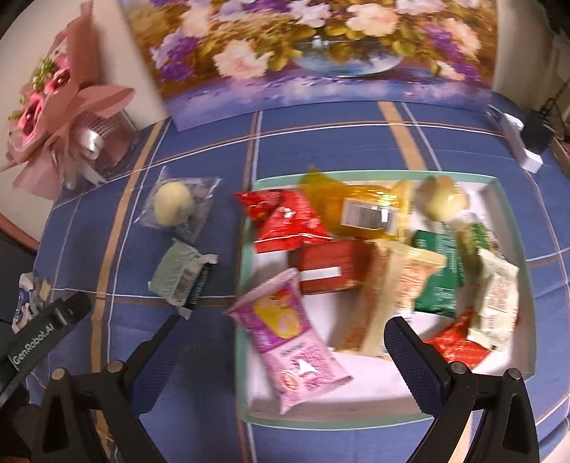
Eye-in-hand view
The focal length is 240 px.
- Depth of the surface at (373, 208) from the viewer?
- 19 cm
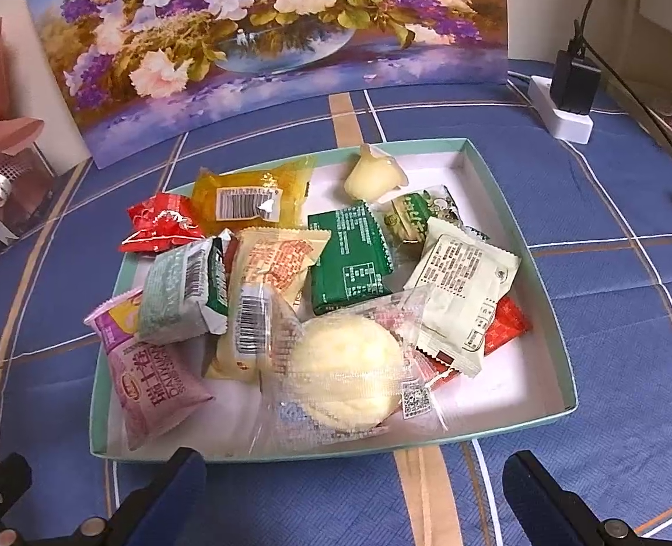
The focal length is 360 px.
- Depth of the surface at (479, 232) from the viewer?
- 24 cm
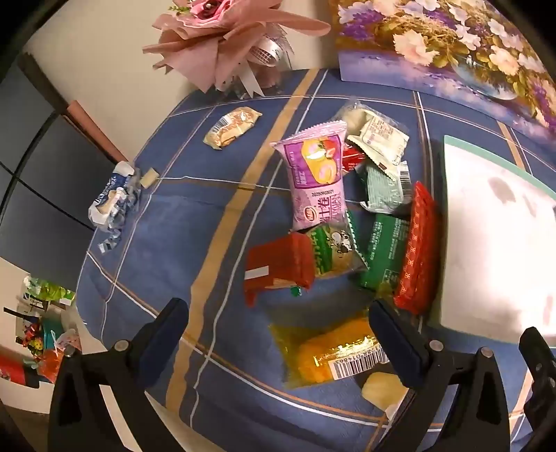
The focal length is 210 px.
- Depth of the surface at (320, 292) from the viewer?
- 20 cm
